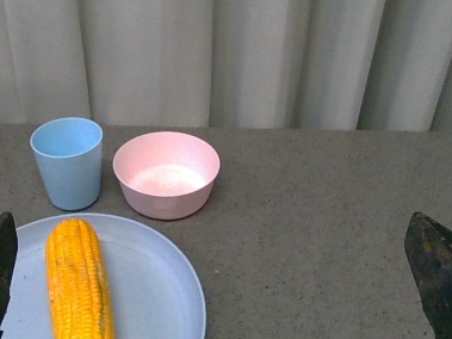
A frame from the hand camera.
Q: How far to the left or right of where the gripper is pointing is the corn seen at (x=79, y=284)?
A: Left 0.077 m
Q: how far forward must the claw go to be level with the corn seen at (x=79, y=284)
A: About 0.189 m
Q: How far up or down in the gripper frame must the TCP shift to be aligned with the corn seen at (x=79, y=284)?
A: Down 0.240 m
